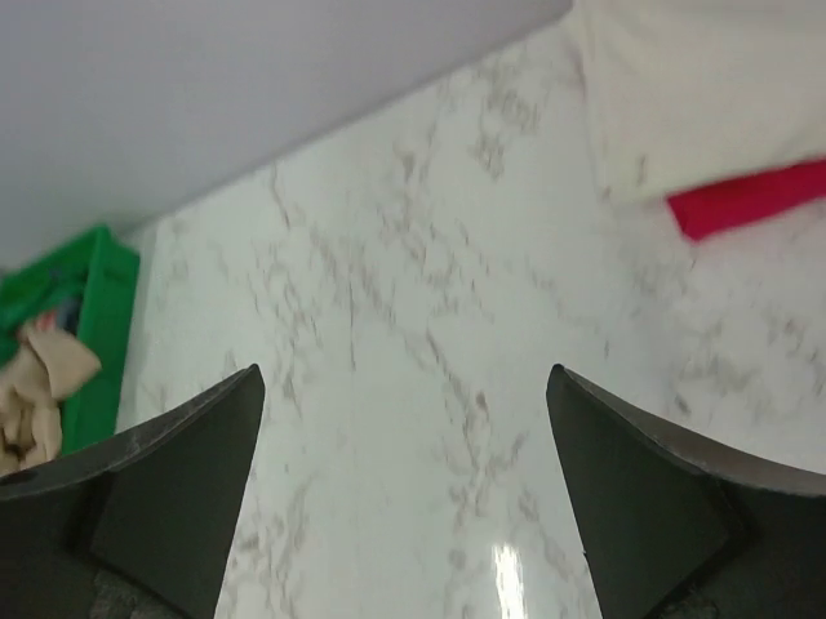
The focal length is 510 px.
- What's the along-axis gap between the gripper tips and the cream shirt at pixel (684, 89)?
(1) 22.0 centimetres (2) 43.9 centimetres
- 1
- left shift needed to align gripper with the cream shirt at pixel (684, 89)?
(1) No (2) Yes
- 1
